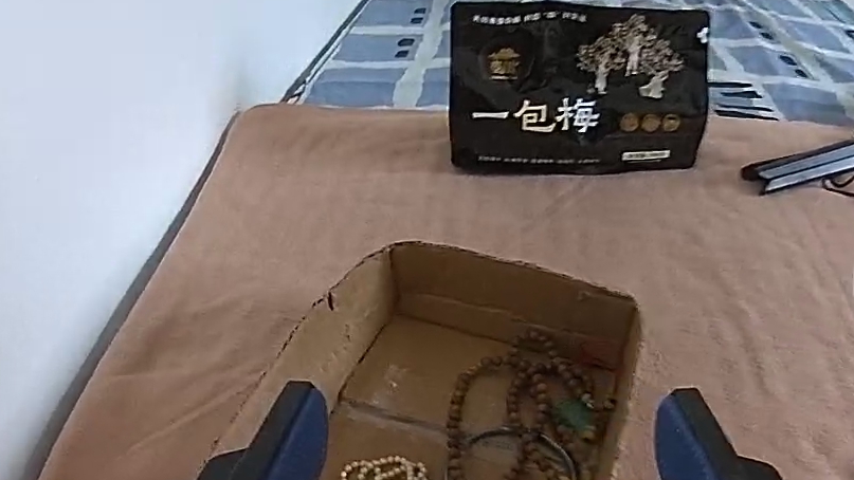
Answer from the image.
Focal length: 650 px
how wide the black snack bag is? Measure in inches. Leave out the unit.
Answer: 5.9
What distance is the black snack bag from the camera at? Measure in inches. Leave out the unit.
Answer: 21.9
